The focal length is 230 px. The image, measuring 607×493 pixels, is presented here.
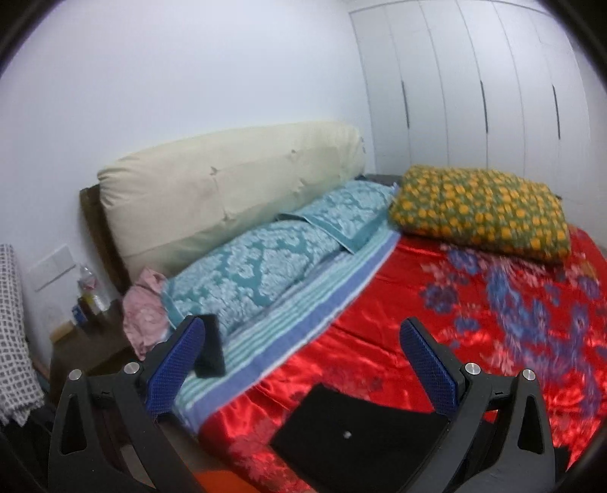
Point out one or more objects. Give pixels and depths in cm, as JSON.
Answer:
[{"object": "blue pillow", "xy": [250, 266], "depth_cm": 70.8}, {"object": "striped blanket", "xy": [288, 322], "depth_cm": 62.7}, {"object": "pants", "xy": [353, 429], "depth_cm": 28.9}]

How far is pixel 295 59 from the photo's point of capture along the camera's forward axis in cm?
116.2

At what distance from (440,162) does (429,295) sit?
5.900 feet

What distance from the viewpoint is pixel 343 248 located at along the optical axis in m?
0.928

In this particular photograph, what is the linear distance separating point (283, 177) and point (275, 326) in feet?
2.272

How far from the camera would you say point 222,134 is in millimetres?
861

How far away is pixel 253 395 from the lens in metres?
0.420

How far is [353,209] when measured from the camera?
1054 millimetres

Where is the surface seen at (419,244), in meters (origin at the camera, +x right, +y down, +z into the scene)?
(0.501, -0.022, 0.899)

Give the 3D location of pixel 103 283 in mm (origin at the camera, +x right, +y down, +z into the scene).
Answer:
(-795, 136, 681)

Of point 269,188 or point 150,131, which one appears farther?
point 269,188

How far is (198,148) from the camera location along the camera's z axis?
0.771 metres

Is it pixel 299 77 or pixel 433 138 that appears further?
pixel 433 138

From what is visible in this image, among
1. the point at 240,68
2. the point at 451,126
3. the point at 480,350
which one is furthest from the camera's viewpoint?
the point at 451,126

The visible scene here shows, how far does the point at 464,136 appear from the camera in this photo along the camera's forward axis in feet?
5.029

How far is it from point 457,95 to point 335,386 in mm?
2333

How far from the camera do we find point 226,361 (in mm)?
512

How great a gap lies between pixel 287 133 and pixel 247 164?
0.315 m
